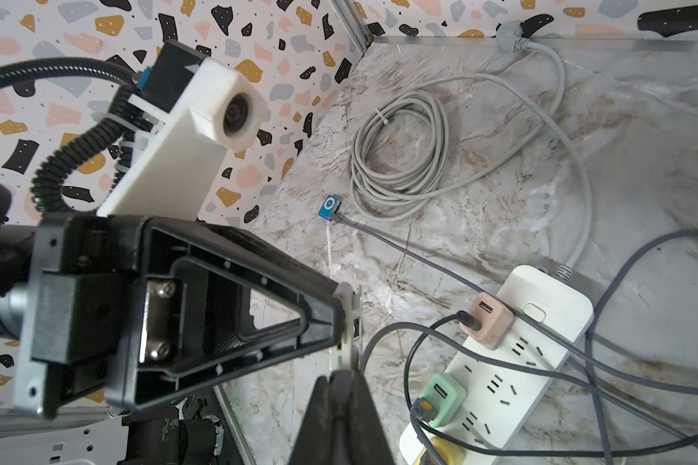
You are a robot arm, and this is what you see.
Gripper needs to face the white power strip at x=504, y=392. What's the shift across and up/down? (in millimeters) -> right: 154, then down: 173
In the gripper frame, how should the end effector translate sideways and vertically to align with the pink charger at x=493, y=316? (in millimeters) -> right: 137, then down: 105
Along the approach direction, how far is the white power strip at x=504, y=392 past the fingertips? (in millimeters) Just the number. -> 124
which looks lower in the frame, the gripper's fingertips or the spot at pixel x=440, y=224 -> the gripper's fingertips
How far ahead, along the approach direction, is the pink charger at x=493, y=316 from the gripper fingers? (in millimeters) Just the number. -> 144
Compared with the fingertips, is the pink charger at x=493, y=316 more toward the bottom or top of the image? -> top
